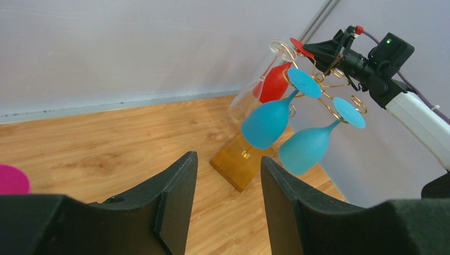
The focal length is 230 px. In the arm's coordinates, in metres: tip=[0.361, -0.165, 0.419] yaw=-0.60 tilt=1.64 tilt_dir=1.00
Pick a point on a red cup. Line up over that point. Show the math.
Red cup: pixel (14, 180)
Where the gripper would land: below the image
Gap right in the image ≈ -0.203 m
Gap up in the image ≈ 0.063 m
Image right, in the arm's axes = (cos(yaw), sin(yaw)) = (cos(-0.60), sin(-0.60)) = (0.825, -0.565)
Image up, in the arm's axes = (-sin(yaw), cos(yaw)) = (0.565, 0.825)
Move = gap right * image right + gap up * image up = -0.203 * (0.825, -0.565) + 0.063 * (0.565, 0.825) = (-0.132, 0.167) m
New position = tip + move = (0.361, -0.165) + (-0.132, 0.167) = (0.229, 0.002) m
Distance to move = sqrt((-0.132)^2 + 0.167^2) = 0.213 m
Lined up before the move (within 0.02 m)? 0.213 >= 0.02, so no
